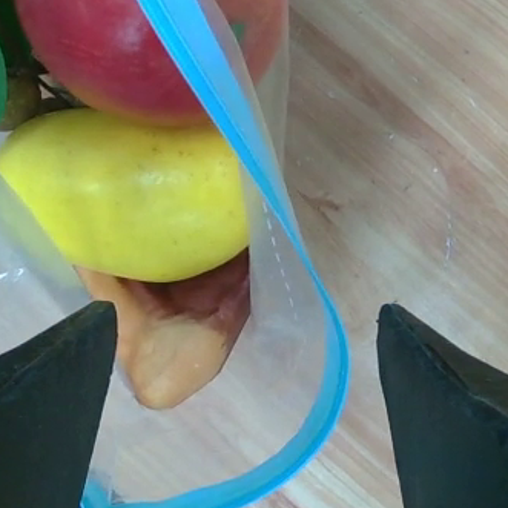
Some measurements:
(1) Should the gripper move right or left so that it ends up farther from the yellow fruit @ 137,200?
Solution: Right
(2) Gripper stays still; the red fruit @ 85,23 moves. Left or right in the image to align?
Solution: Right
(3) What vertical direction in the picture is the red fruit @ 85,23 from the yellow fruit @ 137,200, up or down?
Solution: Up
